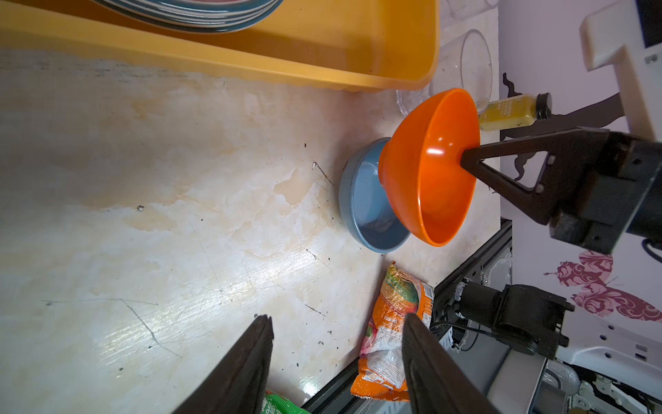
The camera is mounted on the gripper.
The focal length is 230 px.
Give me the depth of pixel 257,313. Tell me briefly.
Answer: Around 21.3 centimetres.
Give me the depth of pixel 119,239. Tell me briefly.
Answer: Around 15.3 centimetres.
Give me the depth of pixel 198,333. Tell me briefly.
Answer: Around 18.5 centimetres.
Give me the depth of pixel 562,15. Tell me briefly.
Answer: Around 47.6 centimetres.
Give me the depth of pixel 241,32. Tell me briefly.
Answer: Around 18.6 centimetres.
Give me the depth of pixel 514,314. Tell me briefly.
Answer: Around 35.0 centimetres.
